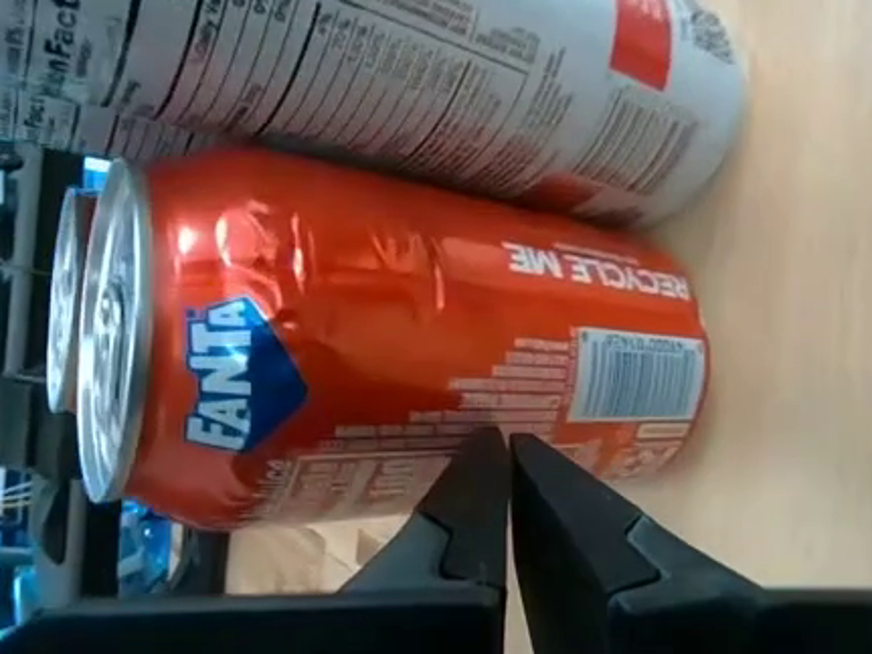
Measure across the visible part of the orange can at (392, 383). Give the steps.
True size ≈ 5.8 cm
Opposite edges: (392, 179), (392, 513)
Size in the image = 513 - 179 = 334 px
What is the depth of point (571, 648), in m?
0.070
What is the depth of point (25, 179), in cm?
83.4
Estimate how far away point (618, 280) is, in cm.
13.7
